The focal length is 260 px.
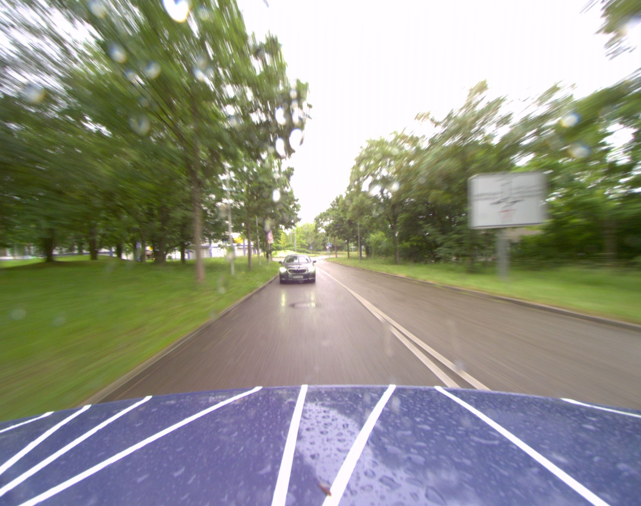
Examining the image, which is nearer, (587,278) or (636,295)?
(636,295)

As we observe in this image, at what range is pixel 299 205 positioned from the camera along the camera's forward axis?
28.5 m

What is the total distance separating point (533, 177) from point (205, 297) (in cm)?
1264

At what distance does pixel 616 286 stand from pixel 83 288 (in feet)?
58.2

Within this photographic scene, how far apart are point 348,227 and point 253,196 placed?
16.7 metres

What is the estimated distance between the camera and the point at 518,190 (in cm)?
1013

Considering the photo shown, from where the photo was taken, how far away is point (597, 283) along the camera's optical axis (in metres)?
9.65

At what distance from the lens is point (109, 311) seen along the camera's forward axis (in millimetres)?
6036

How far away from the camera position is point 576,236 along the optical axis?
67.9 feet

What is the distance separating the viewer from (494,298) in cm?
821

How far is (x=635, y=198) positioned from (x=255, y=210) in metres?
22.6

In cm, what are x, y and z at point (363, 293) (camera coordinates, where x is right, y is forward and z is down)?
(155, 984, 153)

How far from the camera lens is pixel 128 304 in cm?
622

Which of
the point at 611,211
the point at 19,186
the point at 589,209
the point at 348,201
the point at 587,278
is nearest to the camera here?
the point at 19,186

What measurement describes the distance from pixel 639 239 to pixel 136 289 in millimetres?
24235

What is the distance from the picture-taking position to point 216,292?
9579mm

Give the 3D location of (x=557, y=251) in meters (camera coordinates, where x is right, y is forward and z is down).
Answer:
(17.33, 20.32, -0.09)

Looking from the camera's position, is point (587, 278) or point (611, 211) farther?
point (611, 211)

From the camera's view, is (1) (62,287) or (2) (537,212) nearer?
(1) (62,287)

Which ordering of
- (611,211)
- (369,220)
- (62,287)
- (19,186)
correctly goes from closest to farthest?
1. (62,287)
2. (19,186)
3. (611,211)
4. (369,220)

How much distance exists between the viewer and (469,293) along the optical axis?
31.0 feet

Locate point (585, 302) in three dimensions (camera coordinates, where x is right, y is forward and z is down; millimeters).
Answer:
(6162, 6475, 1167)

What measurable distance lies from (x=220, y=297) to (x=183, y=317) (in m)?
2.37
